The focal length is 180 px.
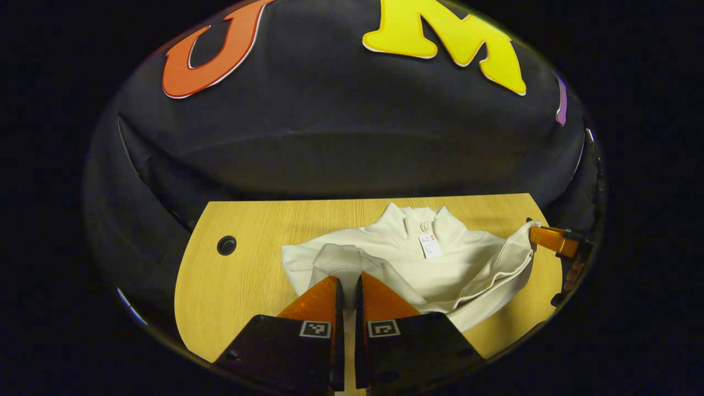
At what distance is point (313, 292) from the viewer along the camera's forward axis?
0.331ft

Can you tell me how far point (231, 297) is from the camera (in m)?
0.27

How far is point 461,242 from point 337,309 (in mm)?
291

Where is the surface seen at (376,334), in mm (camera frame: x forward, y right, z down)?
(54, 11, 64)

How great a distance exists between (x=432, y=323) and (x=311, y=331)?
0.06m

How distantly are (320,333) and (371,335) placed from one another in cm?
2.2

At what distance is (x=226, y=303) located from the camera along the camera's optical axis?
252 millimetres

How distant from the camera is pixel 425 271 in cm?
25.6

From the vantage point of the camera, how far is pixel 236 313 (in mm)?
240

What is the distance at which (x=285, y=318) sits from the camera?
63 mm

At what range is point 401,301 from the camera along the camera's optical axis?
89mm

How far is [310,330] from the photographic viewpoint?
5.5 cm

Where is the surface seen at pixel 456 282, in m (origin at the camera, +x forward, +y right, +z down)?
(0.234, 0.181, 0.155)

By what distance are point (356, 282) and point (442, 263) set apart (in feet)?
0.71

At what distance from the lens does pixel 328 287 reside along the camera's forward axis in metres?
0.11

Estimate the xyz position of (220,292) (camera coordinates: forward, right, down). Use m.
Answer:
(0.268, -0.296, 0.232)
